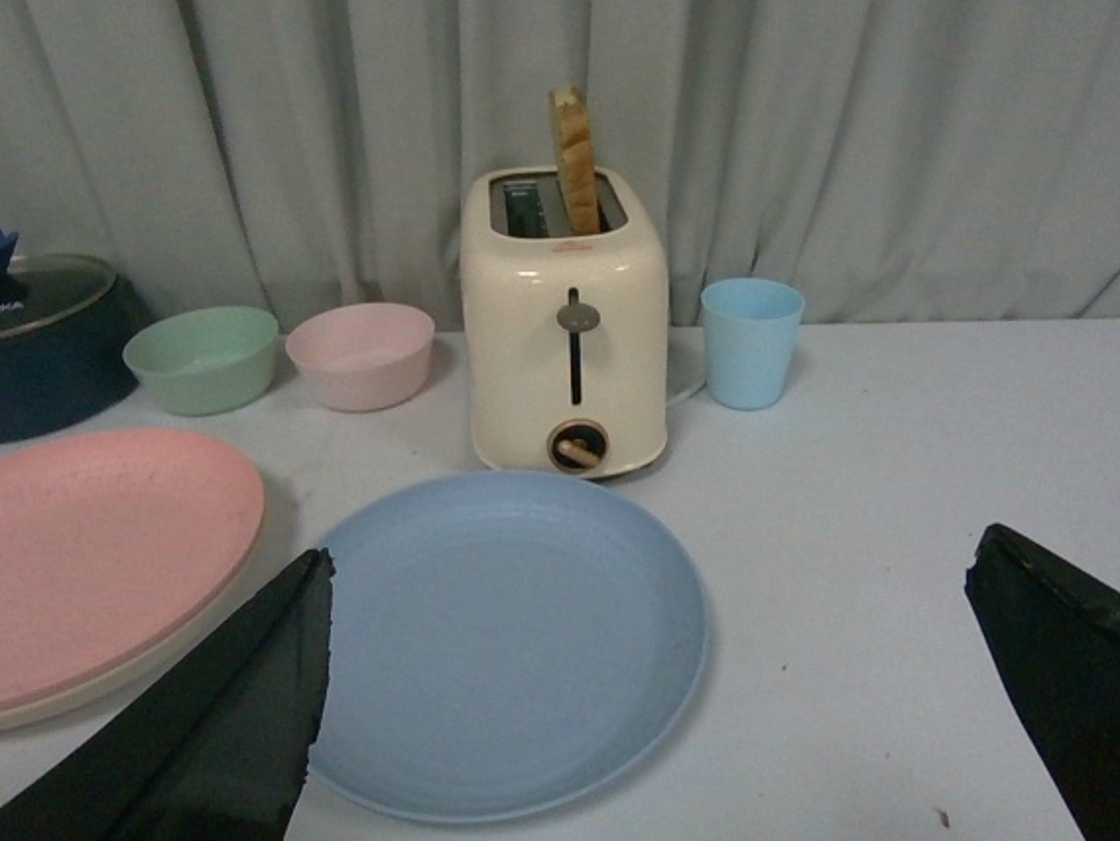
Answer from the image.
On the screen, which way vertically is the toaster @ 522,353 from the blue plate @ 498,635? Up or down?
Up
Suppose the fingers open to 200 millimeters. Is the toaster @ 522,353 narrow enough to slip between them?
Yes
